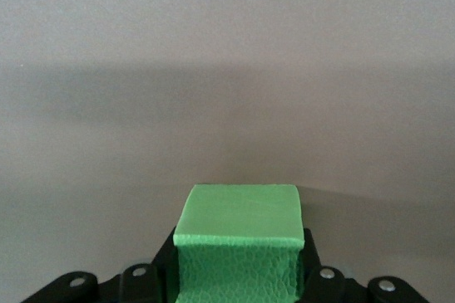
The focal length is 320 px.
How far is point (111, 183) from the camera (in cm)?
18.6
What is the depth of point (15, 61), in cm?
16.6
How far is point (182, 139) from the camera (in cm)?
17.3
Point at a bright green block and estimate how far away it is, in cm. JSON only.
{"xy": [239, 232], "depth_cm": 13.0}
